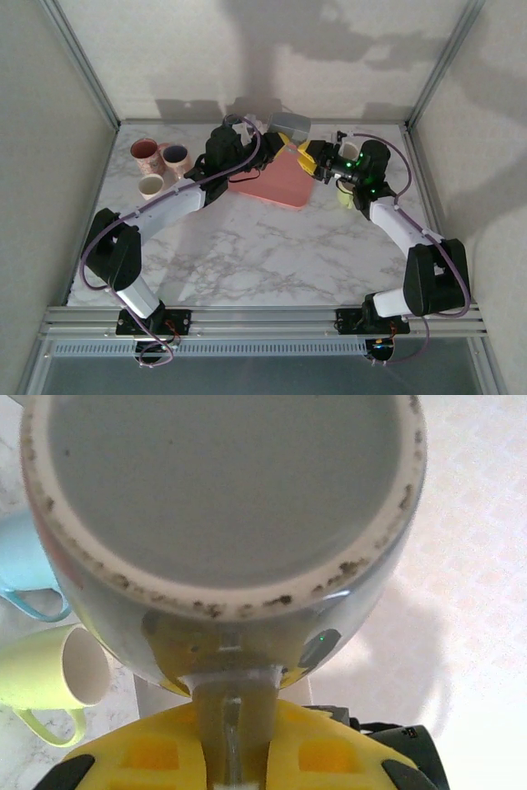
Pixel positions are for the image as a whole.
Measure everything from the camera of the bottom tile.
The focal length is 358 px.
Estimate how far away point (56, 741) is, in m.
0.35
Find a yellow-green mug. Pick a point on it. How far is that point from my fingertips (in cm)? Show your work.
Where the fingertips would meet: at (237, 719), depth ≈ 9.5 cm
Yellow-green mug: at (35, 675), depth ≈ 32.3 cm
Ahead = object depth − fingertip depth = 32.3 − 9.5 = 22.8 cm
Right of the fingertips ≈ -18.3 cm
Down from the fingertips ≈ 3.2 cm
Straight-line distance = √(ahead² + right² + down²) = √(22.8² + (-18.3)² + 3.2²) = 29.4 cm
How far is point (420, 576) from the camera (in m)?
0.59
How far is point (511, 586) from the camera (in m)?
0.56
